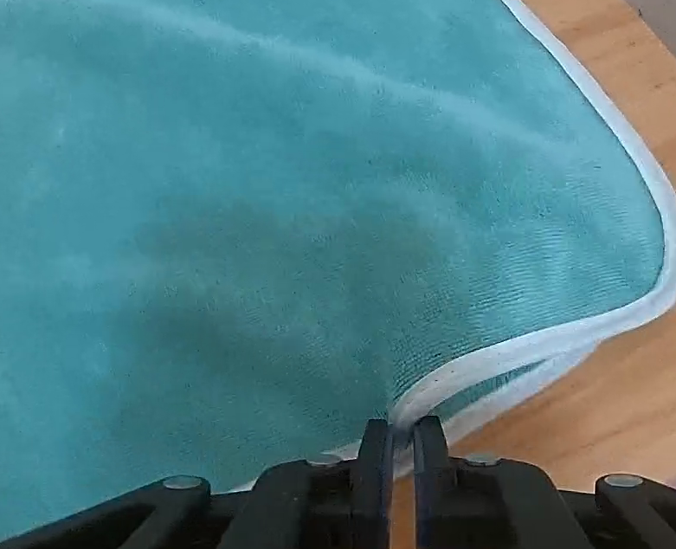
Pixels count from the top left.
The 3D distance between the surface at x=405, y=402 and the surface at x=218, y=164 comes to 101 millimeters.
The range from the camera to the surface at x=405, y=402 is 167 millimeters.
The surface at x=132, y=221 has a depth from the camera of 211 millimeters.
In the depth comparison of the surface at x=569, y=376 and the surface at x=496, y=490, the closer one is the surface at x=496, y=490.
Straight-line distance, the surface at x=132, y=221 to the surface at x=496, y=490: 158 millimeters.
